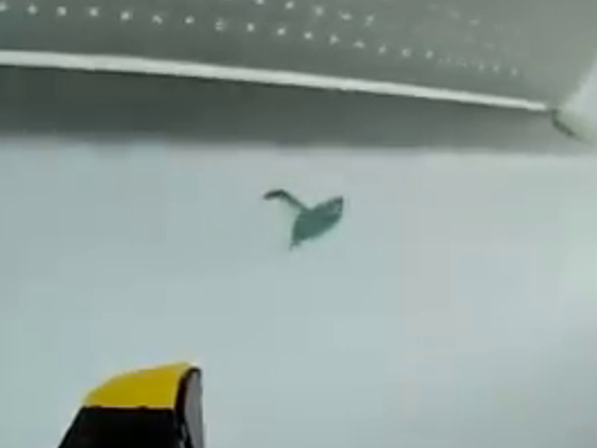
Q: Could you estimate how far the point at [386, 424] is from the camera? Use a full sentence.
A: From where the picture was taken, the point at [386, 424] is about 24.0 cm away.
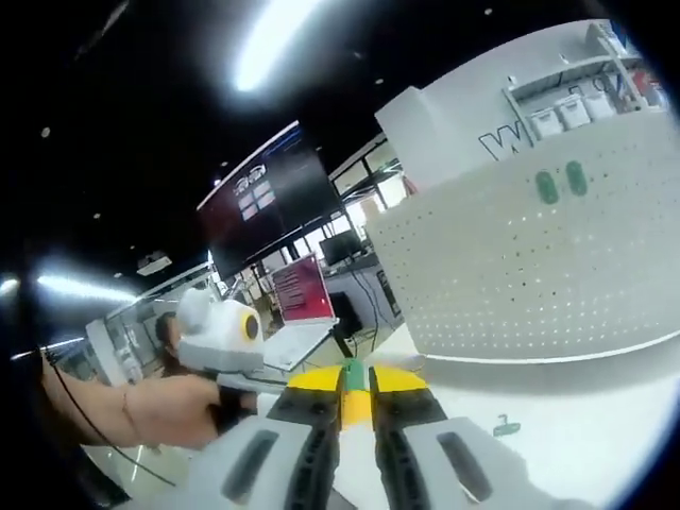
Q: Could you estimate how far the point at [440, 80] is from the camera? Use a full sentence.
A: From where the picture was taken, the point at [440, 80] is about 196.4 cm away.
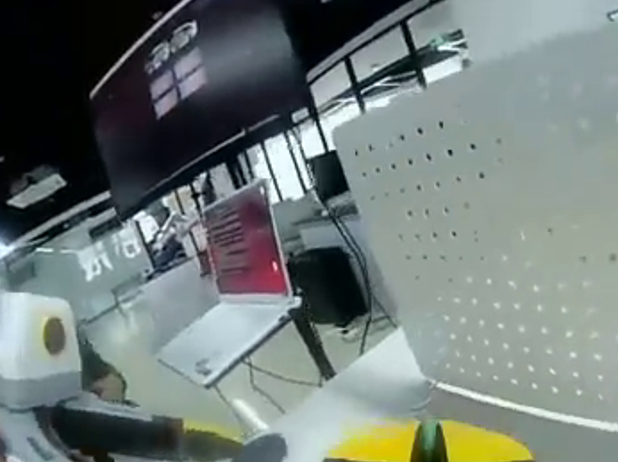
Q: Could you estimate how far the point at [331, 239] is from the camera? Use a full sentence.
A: From where the picture was taken, the point at [331, 239] is about 292.0 cm away.
